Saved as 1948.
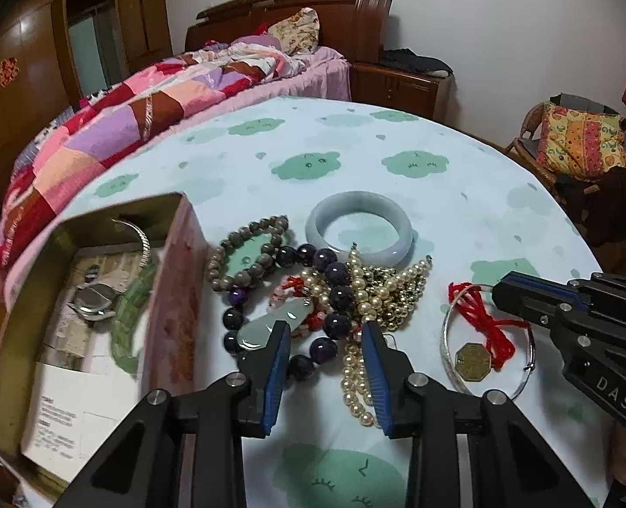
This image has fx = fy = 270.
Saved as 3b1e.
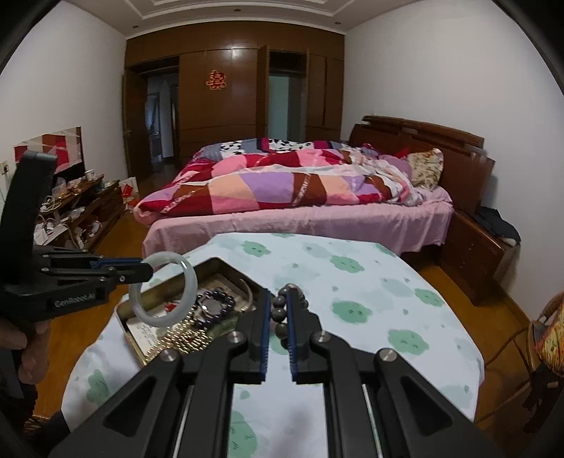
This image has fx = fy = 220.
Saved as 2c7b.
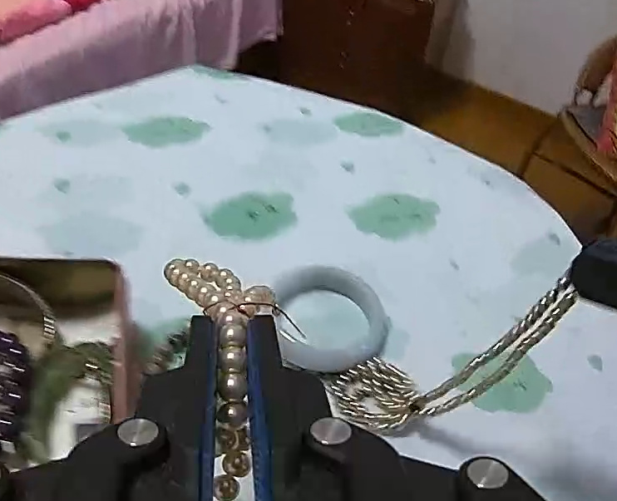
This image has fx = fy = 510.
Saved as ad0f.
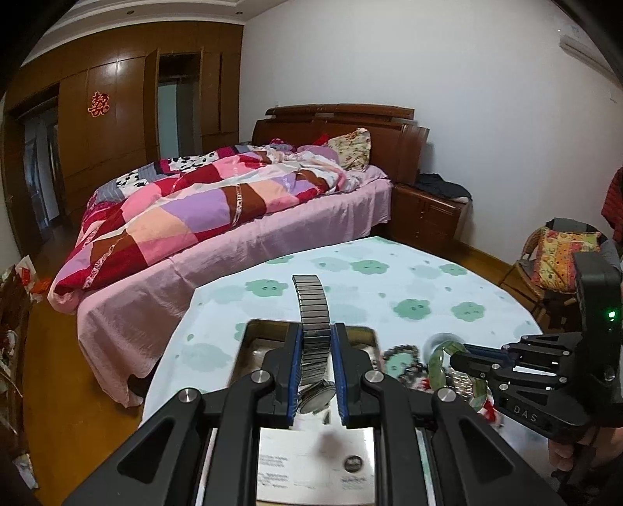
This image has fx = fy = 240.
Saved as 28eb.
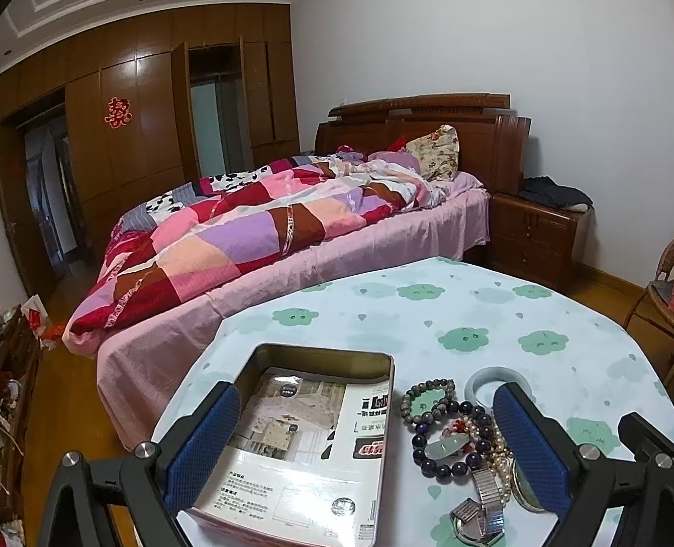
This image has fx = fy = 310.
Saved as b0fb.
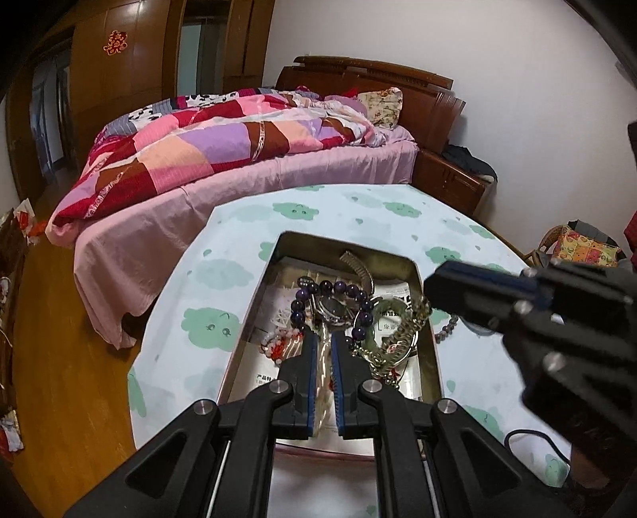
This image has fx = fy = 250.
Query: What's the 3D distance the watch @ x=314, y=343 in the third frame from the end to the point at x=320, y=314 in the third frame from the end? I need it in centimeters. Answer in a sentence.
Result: It's about 1.5 cm.
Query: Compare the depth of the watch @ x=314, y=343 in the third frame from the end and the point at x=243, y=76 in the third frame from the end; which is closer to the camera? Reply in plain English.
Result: Looks like the watch @ x=314, y=343 in the third frame from the end.
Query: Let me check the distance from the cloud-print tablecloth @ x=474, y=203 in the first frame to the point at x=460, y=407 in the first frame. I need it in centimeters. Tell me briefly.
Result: Approximately 19.1 cm.
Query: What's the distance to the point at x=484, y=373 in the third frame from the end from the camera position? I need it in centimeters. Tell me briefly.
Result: 14.2 cm.
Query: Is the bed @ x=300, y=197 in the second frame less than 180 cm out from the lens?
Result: Yes.
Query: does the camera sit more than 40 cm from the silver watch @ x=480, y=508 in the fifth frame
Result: No.
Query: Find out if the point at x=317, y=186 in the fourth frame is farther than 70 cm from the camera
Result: Yes.
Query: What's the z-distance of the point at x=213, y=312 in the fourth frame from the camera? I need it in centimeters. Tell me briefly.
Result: Depth: 32.3 cm.
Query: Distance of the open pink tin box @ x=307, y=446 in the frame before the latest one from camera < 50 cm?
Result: Yes.
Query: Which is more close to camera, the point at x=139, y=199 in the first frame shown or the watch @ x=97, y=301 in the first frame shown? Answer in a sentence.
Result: The closer one is the watch @ x=97, y=301 in the first frame shown.
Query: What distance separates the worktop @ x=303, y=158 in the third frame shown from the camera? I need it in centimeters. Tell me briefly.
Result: Somewhere near 41.4 cm.
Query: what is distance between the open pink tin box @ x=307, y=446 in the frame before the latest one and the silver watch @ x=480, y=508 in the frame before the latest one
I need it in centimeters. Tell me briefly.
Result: Close to 16.1 cm.
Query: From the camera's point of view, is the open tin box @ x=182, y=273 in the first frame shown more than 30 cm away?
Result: No.
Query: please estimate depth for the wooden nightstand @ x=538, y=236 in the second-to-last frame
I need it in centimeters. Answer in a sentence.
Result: The wooden nightstand @ x=538, y=236 in the second-to-last frame sits about 135.5 cm away.
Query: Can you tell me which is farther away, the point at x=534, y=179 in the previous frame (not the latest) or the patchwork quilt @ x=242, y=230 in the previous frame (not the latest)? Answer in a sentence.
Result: The point at x=534, y=179 in the previous frame (not the latest) sits farther back.
